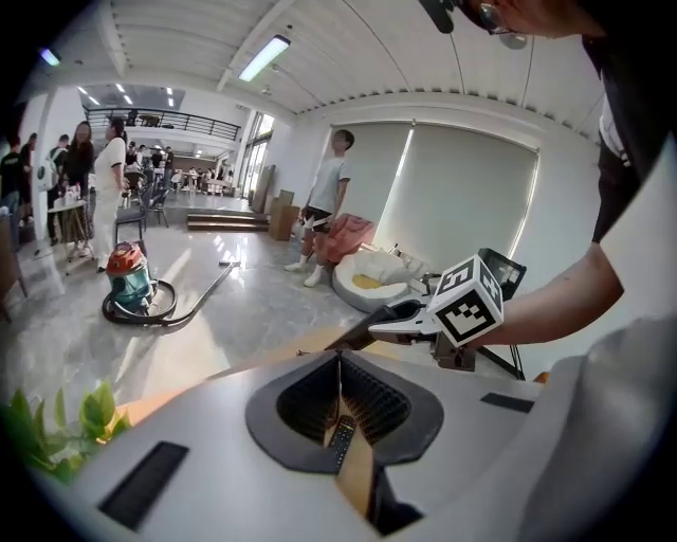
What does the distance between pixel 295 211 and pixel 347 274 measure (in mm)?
1871

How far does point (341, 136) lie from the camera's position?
1316 millimetres

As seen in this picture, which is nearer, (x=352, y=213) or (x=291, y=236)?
(x=352, y=213)

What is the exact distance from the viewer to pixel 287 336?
1084 mm

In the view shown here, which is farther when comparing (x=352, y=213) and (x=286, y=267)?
(x=352, y=213)

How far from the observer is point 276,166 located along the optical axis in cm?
351.6

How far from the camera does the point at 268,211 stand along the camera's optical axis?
375.6 cm

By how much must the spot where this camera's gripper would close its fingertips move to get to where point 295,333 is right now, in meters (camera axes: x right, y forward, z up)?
(-0.317, 1.017, -0.394)

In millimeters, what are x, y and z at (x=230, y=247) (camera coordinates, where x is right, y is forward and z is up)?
(-1585, 2098, 394)

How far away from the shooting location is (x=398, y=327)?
22.4 cm

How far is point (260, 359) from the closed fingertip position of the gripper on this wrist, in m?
0.433

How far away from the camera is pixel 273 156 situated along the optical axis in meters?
3.554

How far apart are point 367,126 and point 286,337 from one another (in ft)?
10.973

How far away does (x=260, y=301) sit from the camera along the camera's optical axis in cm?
132.2

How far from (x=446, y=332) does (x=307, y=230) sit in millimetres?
1883

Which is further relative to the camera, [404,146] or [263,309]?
[404,146]

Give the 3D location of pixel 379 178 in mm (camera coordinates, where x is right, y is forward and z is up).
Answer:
(654, 2243, 1491)

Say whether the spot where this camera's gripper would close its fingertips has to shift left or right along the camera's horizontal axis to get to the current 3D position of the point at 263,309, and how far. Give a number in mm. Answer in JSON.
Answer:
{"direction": "left", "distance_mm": 616}

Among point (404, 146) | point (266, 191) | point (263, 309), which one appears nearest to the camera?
point (263, 309)

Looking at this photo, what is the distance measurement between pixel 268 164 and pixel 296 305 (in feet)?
14.195

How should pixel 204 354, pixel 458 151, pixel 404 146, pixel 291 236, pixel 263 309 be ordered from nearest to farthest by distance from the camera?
pixel 204 354
pixel 263 309
pixel 458 151
pixel 404 146
pixel 291 236

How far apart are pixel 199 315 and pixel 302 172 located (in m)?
3.263

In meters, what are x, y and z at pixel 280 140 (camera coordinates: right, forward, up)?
(-1.462, 3.317, 3.467)

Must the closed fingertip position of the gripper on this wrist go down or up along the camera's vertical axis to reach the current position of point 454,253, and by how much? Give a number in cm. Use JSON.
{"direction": "up", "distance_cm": 31.0}

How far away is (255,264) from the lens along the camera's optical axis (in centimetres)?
189.2

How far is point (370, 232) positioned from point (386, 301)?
1.192 meters

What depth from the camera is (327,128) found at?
2.579 metres
